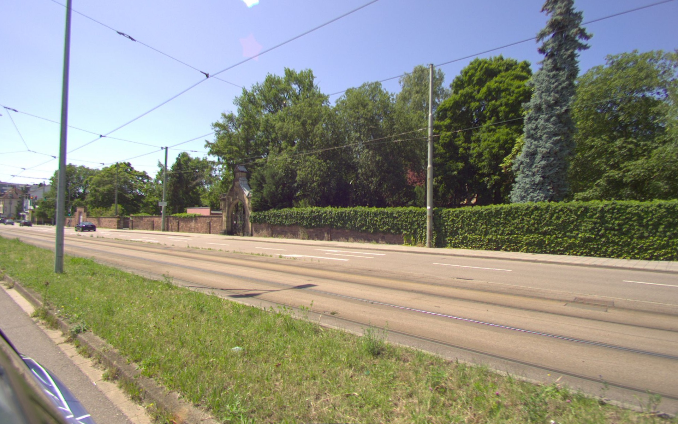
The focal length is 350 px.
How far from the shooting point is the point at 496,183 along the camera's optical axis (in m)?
34.5

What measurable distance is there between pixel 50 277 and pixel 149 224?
45042 millimetres

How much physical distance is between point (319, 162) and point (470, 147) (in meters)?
19.5

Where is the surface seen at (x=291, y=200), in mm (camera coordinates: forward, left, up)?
(32606, 3875, 918)

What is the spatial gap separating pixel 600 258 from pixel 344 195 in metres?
38.1

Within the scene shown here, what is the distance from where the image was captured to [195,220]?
3974 cm

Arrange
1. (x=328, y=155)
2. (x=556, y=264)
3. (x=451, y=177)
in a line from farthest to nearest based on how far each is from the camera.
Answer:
(x=451, y=177)
(x=328, y=155)
(x=556, y=264)

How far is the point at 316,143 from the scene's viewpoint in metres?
31.0

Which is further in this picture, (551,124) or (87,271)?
(551,124)

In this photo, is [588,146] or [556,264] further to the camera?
[588,146]

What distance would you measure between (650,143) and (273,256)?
2347 cm

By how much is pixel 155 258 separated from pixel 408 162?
2654cm

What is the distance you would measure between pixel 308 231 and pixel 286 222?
253 cm

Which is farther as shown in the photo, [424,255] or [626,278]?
[424,255]

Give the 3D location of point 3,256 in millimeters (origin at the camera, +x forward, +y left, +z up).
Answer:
(11513, 10783, -1448)

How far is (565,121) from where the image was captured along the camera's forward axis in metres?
18.5

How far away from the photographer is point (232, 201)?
35073 mm

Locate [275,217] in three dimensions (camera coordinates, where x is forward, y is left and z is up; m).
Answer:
(30.08, 4.95, -0.55)

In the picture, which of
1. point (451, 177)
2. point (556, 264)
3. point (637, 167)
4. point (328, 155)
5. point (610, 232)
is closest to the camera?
point (556, 264)

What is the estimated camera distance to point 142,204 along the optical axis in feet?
255

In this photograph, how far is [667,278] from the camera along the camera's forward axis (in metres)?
10.1

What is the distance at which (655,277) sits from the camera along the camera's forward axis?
10278 millimetres

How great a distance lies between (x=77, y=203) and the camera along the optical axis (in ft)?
255
